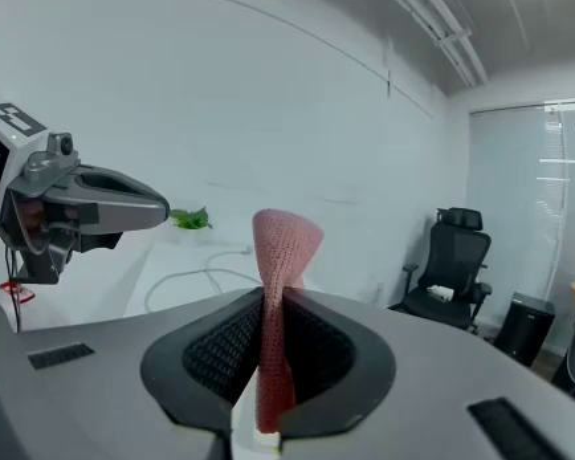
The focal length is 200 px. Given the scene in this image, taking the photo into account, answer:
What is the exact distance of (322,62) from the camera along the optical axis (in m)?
1.026

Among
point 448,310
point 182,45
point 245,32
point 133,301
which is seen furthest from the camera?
point 448,310

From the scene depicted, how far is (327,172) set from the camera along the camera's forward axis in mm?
1242

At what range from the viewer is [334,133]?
1.194 meters

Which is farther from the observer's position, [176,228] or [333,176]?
[333,176]

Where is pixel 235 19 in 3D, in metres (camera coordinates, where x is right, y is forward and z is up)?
(-0.288, 0.710, 1.142)

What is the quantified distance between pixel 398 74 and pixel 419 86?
1.415 ft

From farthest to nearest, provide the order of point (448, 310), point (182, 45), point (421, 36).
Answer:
1. point (421, 36)
2. point (448, 310)
3. point (182, 45)

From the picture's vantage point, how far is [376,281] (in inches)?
70.66

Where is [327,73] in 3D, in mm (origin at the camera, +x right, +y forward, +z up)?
(282, 1064, 1020)

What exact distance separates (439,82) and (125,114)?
3236 millimetres

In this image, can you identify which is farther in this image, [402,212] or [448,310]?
[402,212]

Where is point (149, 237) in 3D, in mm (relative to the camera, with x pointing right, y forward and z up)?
(-654, 851, -60)

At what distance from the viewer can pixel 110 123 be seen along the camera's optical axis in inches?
24.83

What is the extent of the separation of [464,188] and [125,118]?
10.434 ft

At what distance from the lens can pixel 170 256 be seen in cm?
75.3

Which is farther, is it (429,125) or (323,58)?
(429,125)

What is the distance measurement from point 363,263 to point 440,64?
2876 millimetres

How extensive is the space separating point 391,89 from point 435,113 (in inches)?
37.25

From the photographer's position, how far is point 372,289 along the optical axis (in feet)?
5.877

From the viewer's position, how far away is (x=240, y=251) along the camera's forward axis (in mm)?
990

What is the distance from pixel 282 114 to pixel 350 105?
0.566 meters

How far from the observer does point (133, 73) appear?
1.965 feet
